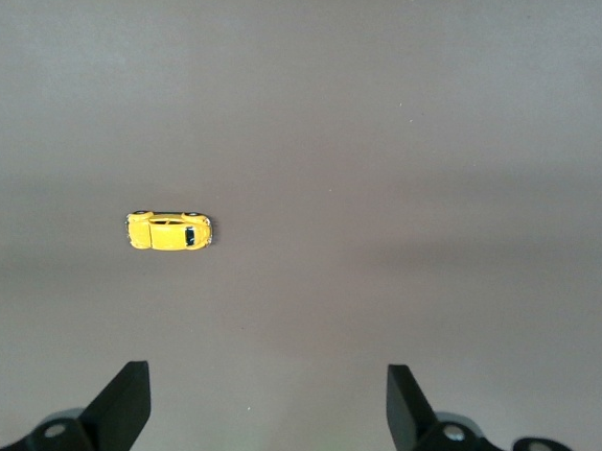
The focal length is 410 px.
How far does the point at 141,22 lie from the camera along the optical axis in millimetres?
460

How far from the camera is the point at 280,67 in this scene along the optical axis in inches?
18.60

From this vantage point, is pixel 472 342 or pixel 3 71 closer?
pixel 3 71

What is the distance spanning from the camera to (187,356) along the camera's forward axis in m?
0.593

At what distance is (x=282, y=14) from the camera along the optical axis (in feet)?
1.495

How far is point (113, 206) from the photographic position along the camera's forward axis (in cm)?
52.6

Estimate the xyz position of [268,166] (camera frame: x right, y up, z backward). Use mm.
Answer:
(-41, 74, -508)

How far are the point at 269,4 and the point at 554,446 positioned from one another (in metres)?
0.476

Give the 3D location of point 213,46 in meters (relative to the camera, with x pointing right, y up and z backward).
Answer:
(-0.101, 0.208, -0.467)

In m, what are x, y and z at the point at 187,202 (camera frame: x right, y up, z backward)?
(-0.147, 0.030, -0.524)

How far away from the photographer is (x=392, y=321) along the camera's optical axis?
57.0cm

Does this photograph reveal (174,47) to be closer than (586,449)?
Yes

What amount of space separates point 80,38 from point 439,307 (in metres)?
0.568

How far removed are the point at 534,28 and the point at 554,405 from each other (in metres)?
0.535

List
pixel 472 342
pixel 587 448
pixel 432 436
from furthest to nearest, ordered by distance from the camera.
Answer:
pixel 587 448 → pixel 472 342 → pixel 432 436

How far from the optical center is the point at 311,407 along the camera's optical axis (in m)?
0.618

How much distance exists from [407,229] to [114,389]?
1.471 feet

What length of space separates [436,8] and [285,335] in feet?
1.498

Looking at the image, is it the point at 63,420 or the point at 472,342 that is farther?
the point at 472,342

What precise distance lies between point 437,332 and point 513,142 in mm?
275

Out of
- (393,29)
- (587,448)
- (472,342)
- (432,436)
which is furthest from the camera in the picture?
(587,448)

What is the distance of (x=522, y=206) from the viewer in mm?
518

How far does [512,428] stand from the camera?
625mm
